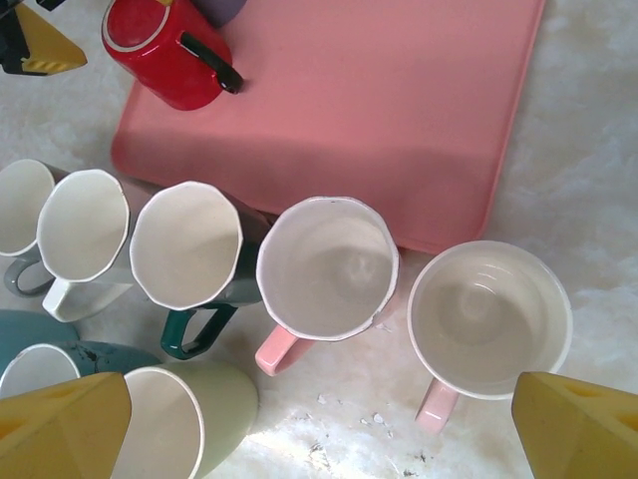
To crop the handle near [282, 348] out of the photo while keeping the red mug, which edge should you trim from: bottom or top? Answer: Bottom.
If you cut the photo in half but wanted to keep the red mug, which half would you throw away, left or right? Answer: Right.
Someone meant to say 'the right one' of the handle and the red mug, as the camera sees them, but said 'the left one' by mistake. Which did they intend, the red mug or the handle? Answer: The handle.
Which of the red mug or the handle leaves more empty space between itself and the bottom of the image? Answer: The red mug.
